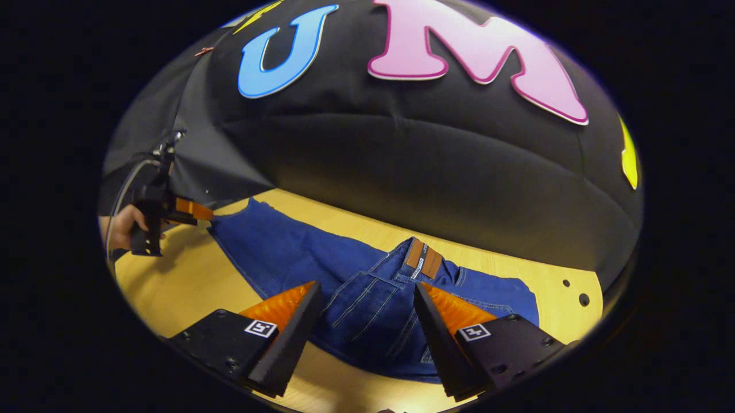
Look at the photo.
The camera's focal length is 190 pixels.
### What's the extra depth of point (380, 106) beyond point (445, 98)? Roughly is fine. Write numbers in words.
fifty-seven millimetres

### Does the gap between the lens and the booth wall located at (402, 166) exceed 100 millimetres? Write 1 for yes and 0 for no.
1

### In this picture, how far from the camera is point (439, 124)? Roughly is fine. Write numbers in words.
two hundred fifty-six millimetres

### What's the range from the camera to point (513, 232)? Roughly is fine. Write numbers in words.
two hundred ninety-three millimetres

